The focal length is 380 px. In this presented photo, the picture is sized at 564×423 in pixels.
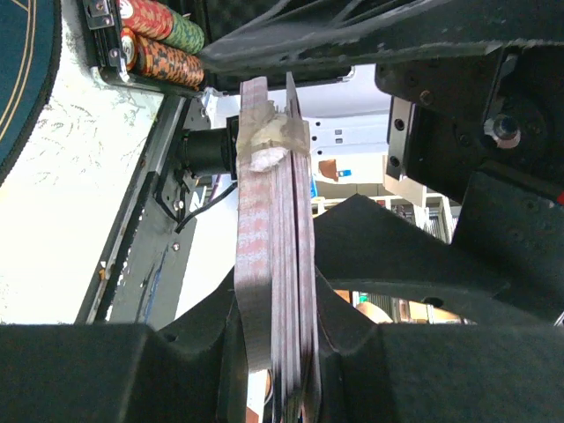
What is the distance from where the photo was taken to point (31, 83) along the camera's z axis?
0.288 m

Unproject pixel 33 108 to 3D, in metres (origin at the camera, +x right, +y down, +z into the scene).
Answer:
(-0.190, -0.079, 0.289)

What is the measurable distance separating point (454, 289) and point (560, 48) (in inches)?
3.54

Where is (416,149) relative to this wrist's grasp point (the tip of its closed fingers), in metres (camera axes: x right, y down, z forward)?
(0.065, -0.050, 0.029)

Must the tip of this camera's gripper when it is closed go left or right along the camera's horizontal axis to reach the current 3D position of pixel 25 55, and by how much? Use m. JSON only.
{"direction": "left", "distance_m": 0.192}

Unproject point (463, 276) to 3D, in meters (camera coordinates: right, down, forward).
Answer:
(0.074, 0.026, 0.153)

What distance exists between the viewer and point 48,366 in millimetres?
31

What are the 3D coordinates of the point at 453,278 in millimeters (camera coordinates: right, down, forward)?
(70, 27, 153)

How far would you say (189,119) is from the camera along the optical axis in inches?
21.19

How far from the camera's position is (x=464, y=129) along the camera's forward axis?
155mm

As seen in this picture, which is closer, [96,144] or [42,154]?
[42,154]

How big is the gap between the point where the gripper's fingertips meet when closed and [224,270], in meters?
0.519

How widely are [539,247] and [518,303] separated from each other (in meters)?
0.023

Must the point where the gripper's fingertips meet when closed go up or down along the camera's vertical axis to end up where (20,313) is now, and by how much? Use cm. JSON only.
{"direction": "down", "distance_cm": 5.4}

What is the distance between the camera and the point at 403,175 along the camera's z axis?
189mm

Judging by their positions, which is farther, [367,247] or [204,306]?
[367,247]

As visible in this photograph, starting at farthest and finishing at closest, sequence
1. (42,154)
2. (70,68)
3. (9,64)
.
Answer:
(70,68)
(42,154)
(9,64)

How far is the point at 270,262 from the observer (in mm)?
93

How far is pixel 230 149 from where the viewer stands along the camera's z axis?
502 mm

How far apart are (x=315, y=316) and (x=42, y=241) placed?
286 millimetres

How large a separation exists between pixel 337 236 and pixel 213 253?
1.513 feet

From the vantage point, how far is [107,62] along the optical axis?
0.343 metres

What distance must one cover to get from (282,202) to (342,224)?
0.084 m

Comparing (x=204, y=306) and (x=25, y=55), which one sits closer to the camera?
(x=204, y=306)

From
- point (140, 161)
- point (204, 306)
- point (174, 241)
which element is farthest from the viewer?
point (174, 241)

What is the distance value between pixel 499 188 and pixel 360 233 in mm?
60

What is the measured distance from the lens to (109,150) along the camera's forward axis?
38.1 centimetres
